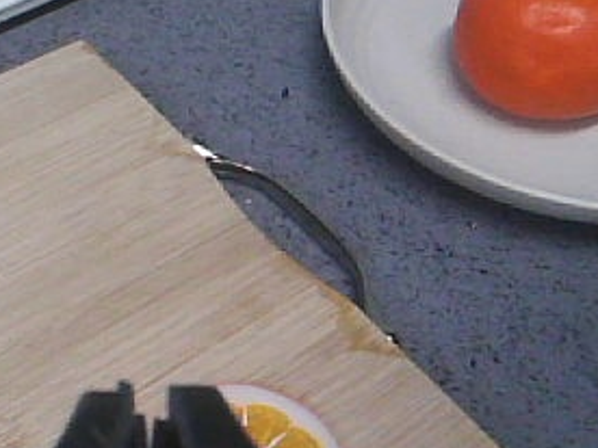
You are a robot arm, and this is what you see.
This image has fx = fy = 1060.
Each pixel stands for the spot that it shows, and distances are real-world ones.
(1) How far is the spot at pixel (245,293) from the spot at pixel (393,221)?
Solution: 0.075 m
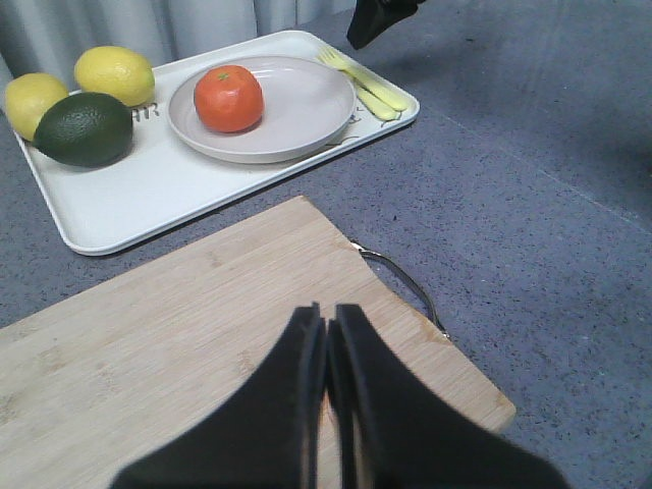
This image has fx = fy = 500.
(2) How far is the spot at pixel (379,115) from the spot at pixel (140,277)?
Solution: 0.303 m
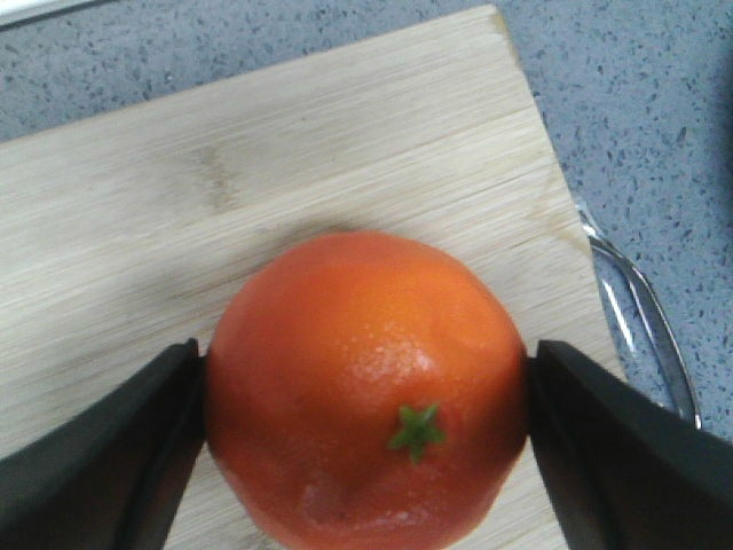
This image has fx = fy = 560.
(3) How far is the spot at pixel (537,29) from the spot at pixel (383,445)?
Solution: 0.160 m
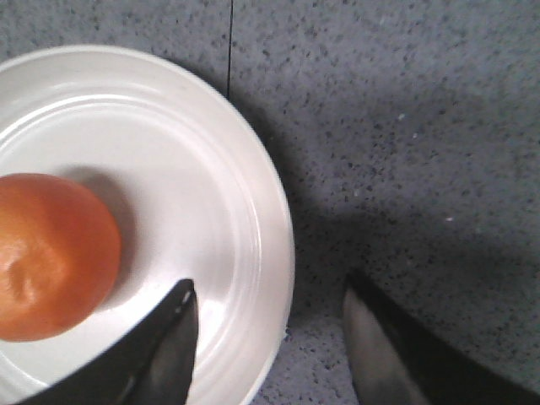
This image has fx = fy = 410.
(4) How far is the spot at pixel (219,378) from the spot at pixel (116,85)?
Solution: 0.150 m
